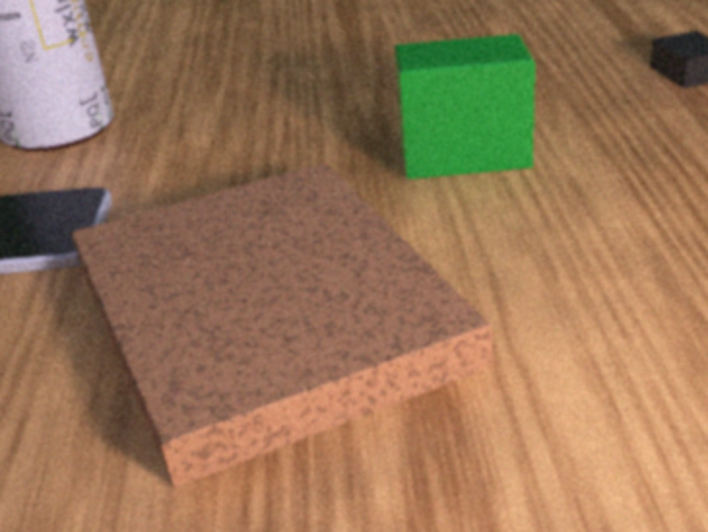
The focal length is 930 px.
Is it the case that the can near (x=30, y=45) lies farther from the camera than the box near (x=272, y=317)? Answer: Yep
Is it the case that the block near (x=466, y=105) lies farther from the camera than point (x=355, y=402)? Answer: Yep
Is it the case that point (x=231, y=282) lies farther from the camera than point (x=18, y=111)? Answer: Nope
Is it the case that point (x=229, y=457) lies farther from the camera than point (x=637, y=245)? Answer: Nope
